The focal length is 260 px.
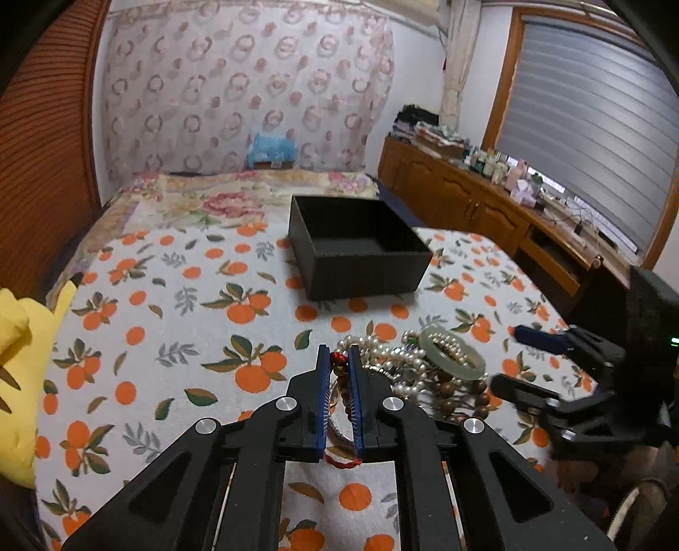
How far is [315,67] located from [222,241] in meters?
1.99

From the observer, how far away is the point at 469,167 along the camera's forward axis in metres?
1.54

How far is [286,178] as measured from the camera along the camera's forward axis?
1268 millimetres

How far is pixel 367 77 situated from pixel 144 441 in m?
2.35

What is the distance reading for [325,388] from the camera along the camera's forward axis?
0.298ft

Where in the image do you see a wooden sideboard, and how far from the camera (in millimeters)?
(467, 204), 1409 millimeters

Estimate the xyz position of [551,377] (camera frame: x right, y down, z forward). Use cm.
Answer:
(26.4, 11.1, 23.1)

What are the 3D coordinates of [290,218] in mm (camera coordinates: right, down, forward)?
(-61, -88, 314)

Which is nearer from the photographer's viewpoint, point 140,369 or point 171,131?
point 140,369

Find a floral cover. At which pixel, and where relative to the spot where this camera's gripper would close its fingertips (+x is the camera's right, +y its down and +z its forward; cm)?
[221,199], offset (-51.8, -42.5, 88.7)

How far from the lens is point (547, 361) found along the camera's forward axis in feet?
0.82

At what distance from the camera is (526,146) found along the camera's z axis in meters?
1.30

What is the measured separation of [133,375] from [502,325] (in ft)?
1.30

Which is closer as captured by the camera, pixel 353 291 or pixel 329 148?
pixel 353 291

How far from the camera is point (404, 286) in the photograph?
0.28m

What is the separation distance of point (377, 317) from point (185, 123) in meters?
2.05

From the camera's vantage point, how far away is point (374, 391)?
0.09 metres

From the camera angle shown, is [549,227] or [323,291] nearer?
[323,291]

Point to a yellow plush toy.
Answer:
(17, 339)

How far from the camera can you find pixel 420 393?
0.20 m
